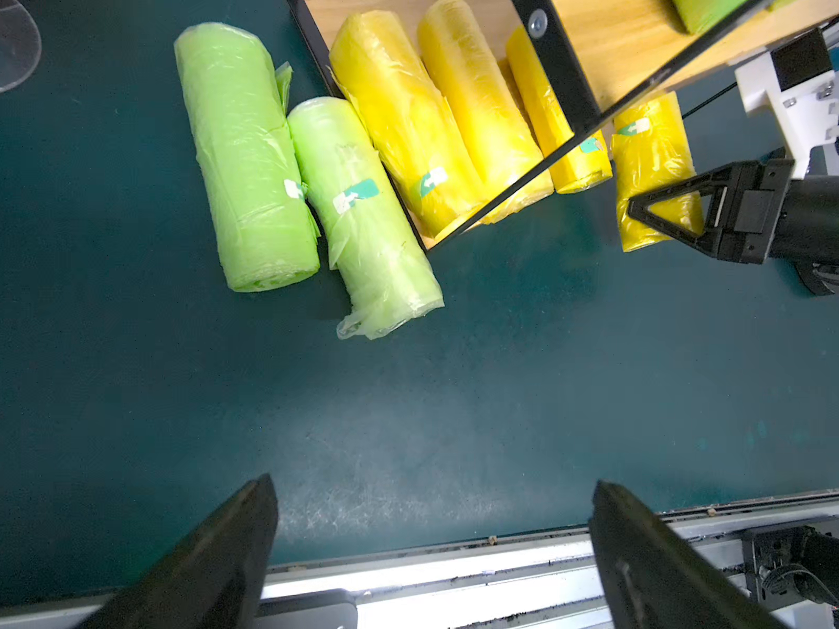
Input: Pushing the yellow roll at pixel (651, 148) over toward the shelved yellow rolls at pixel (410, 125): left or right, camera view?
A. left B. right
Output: A
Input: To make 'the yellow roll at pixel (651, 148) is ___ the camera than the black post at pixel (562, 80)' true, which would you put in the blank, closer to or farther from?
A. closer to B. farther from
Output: B
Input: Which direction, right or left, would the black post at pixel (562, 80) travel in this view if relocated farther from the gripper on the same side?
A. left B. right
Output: B
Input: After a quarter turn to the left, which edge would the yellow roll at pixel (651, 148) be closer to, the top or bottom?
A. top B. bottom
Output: A
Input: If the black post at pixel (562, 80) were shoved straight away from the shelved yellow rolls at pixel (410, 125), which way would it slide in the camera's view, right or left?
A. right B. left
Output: A
